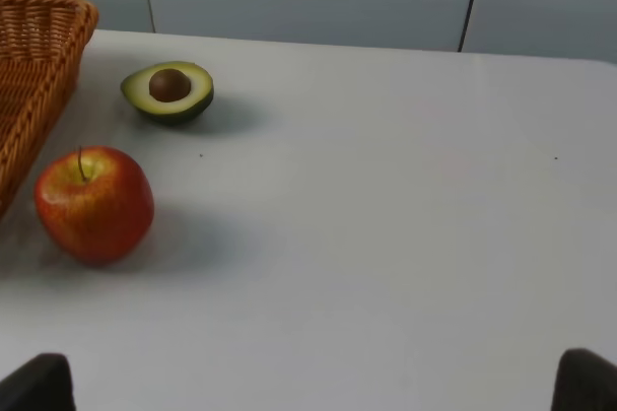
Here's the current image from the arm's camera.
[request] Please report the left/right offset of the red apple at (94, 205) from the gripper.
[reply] left by 136mm
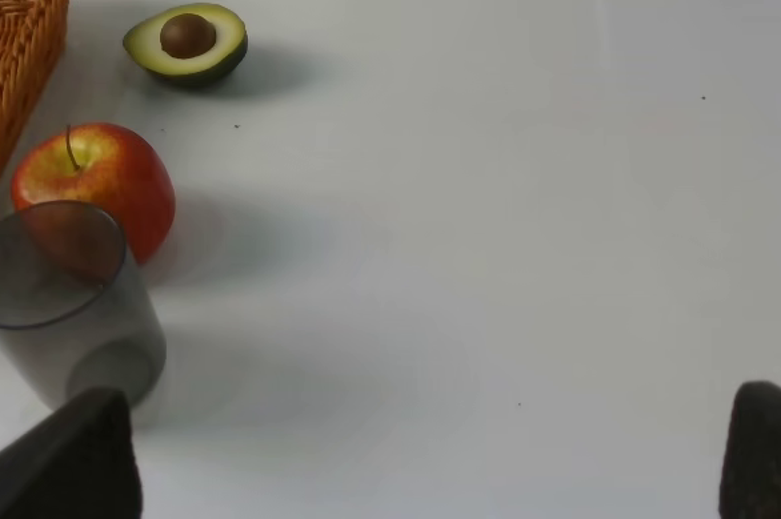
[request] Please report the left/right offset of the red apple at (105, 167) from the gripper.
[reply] left by 155mm
